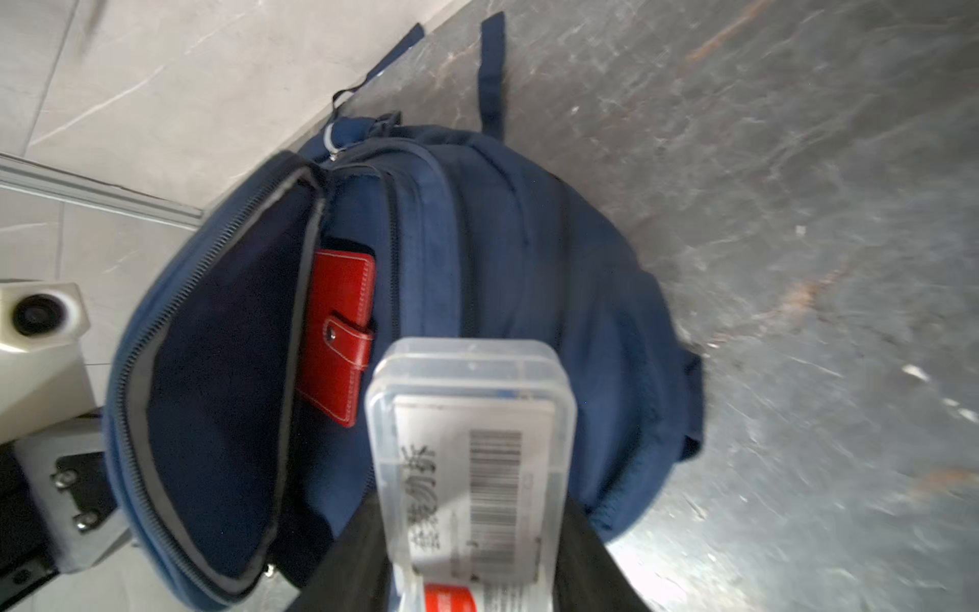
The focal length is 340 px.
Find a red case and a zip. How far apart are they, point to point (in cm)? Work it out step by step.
Red case: pixel (338, 338), depth: about 22.6 cm
Zip: pixel (154, 526), depth: about 14.0 cm
Difference across the image: about 7.6 cm
Depth difference = 22.6 - 14.0 = 8.6 cm
Total distance = sqrt(difference across the image^2 + depth difference^2) = sqrt(7.6^2 + 8.6^2) = 11.5 cm
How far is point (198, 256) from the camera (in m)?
0.148
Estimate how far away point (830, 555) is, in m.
0.192
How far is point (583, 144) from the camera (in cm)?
28.3
